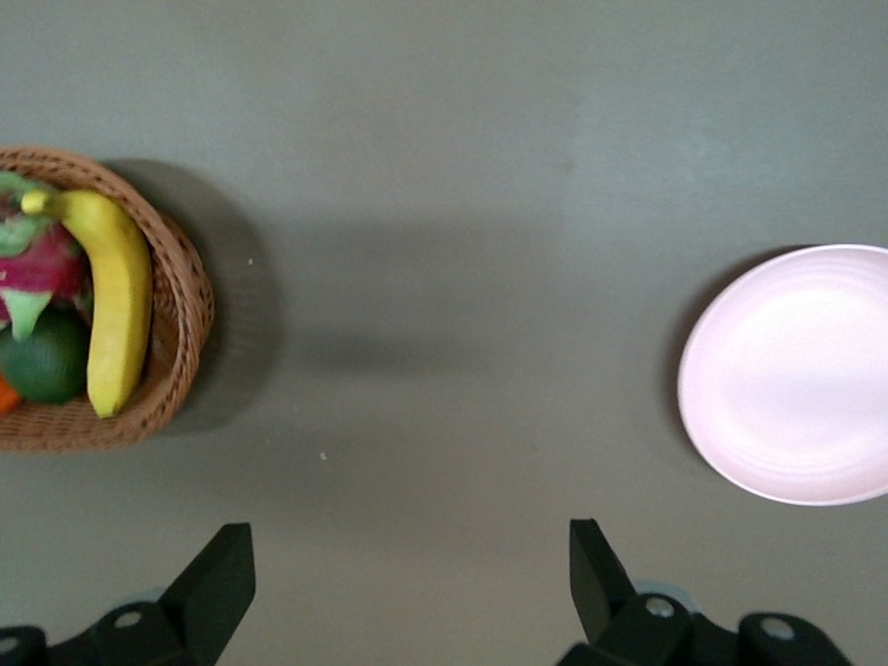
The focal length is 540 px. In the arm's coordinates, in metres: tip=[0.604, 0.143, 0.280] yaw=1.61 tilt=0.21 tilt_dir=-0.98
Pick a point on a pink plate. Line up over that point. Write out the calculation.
Pink plate: at (784, 361)
Going straight down, the gripper lands at: (493, 330)
Gap right in the image ≈ 0.218 m
Gap up in the image ≈ -0.017 m
Image right, in the arm's axes = (cos(yaw), sin(yaw)) = (cos(1.61), sin(1.61)) = (-0.039, 0.999)
Image up, in the arm's axes = (-sin(yaw), cos(yaw)) = (-0.999, -0.039)
Move = gap right * image right + gap up * image up = 0.218 * (-0.039, 0.999) + (-0.017) * (-0.999, -0.039) = (0.008, 0.218) m
New position = tip + move = (0.604, 0.143) + (0.008, 0.218) = (0.612, 0.361) m
Length of the move = sqrt(0.008^2 + 0.218^2) = 0.218 m
Lined up before moving (within 0.02 m)? 0.218 >= 0.02, so no
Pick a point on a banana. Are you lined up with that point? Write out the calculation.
Banana: at (115, 246)
Going straight down, the gripper lands at: (493, 330)
Gap right in the image ≈ -0.282 m
Gap up in the image ≈ 0.073 m
Image right, in the arm's axes = (cos(yaw), sin(yaw)) = (cos(1.61), sin(1.61)) = (-0.039, 0.999)
Image up, in the arm's axes = (-sin(yaw), cos(yaw)) = (-0.999, -0.039)
Move = gap right * image right + gap up * image up = -0.282 * (-0.039, 0.999) + 0.073 * (-0.999, -0.039) = (-0.062, -0.285) m
New position = tip + move = (0.604, 0.143) + (-0.062, -0.285) = (0.542, -0.142) m
Length of the move = sqrt((-0.062)^2 + (-0.285)^2) = 0.292 m
Lined up (within 0.02 m)? 0.292 >= 0.02, so no
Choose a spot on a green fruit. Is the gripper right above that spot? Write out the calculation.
Green fruit: at (45, 366)
Going straight down, the gripper lands at: (493, 330)
Gap right in the image ≈ -0.359 m
Gap up in the image ≈ -0.024 m
Image right, in the arm's axes = (cos(yaw), sin(yaw)) = (cos(1.61), sin(1.61)) = (-0.039, 0.999)
Image up, in the arm's axes = (-sin(yaw), cos(yaw)) = (-0.999, -0.039)
Move = gap right * image right + gap up * image up = -0.359 * (-0.039, 0.999) + (-0.024) * (-0.999, -0.039) = (0.038, -0.358) m
New position = tip + move = (0.604, 0.143) + (0.038, -0.358) = (0.642, -0.215) m
Length of the move = sqrt(0.038^2 + (-0.358)^2) = 0.360 m
Lined up (within 0.02 m)? 0.360 >= 0.02, so no
